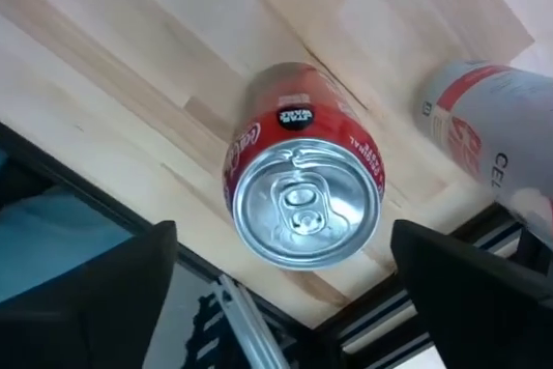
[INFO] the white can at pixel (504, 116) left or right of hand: Right
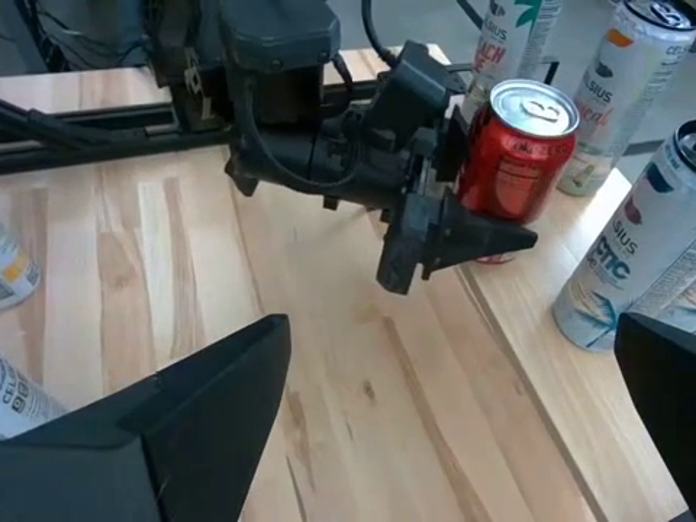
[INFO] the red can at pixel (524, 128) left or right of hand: Right
